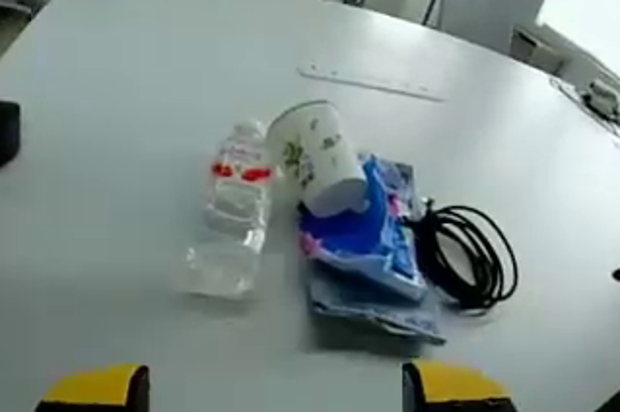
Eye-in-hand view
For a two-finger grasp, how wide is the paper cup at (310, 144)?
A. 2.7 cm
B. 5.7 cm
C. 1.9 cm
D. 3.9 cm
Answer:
B.
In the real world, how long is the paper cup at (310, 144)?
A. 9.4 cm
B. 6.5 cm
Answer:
A.
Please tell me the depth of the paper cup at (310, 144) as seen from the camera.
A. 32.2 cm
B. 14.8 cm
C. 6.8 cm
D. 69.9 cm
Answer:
A.
